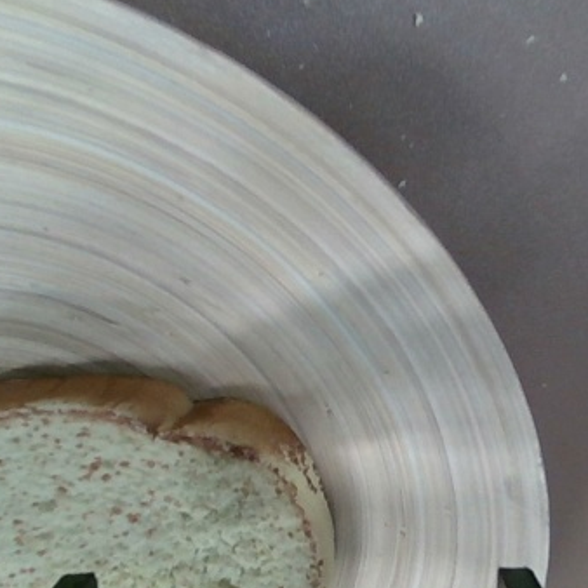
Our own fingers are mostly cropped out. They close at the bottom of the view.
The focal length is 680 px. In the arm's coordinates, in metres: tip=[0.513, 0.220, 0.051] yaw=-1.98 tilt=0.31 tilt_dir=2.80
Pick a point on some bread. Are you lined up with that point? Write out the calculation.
Bread: pixel (44, 561)
Where the gripper would land: (301, 525)
Offset right in the picture: about -0.073 m
Offset up in the picture: about -0.011 m
Picture right, in the arm's axes = (cos(yaw), sin(yaw)) = (cos(-1.98), sin(-1.98)) = (-0.398, -0.917)
Picture up, in the arm's axes = (-sin(yaw), cos(yaw)) = (0.917, -0.398)
Move = offset right * picture right + offset up * picture up = -0.073 * (-0.398, -0.917) + (-0.011) * (0.917, -0.398) = (0.019, 0.071) m
New position = tip + move = (0.513, 0.220) + (0.019, 0.071) = (0.532, 0.291) m
Distance to move = sqrt(0.019^2 + 0.071^2) = 0.073 m
Lined up (within 0.02 m)? 0.073 >= 0.02, so no
